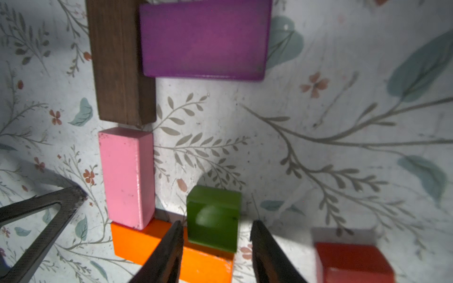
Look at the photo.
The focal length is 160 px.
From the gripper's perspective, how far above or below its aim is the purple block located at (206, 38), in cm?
Up by 9.3 cm

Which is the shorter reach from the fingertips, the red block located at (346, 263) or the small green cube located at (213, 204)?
The small green cube

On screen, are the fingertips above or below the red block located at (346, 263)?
Above

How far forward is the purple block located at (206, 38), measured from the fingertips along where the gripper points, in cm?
1.6 cm

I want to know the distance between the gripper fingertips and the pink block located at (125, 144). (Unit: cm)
7.3 cm

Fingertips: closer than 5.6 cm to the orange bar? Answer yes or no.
Yes

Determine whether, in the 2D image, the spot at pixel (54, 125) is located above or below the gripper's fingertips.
Above

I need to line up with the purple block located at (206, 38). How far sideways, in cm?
Left by 0.6 cm

